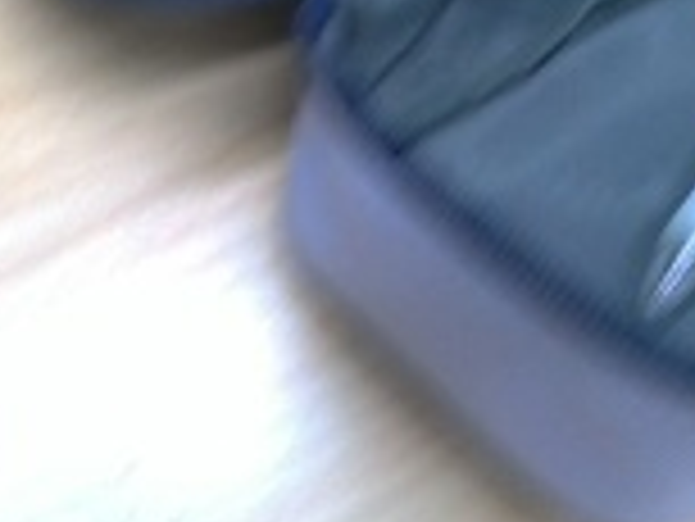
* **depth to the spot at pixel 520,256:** 13.5cm
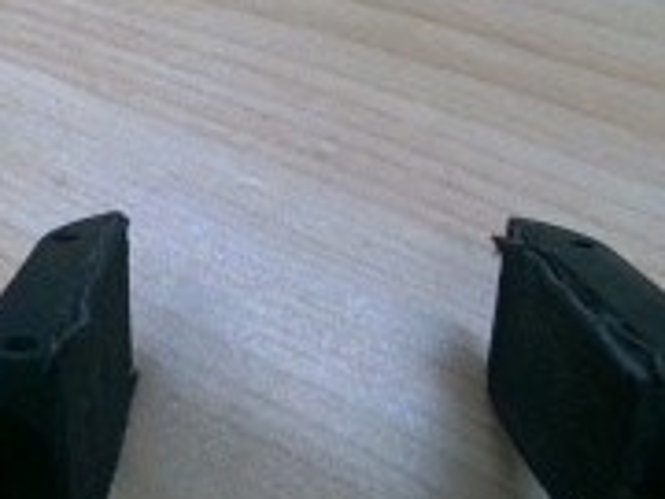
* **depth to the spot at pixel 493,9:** 14.6cm
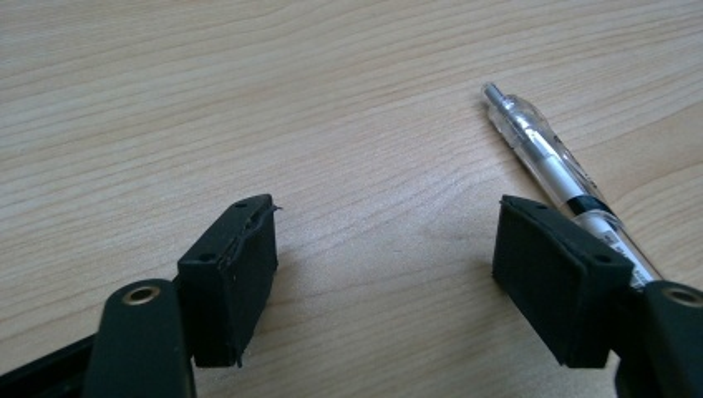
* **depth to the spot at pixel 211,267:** 6.4cm
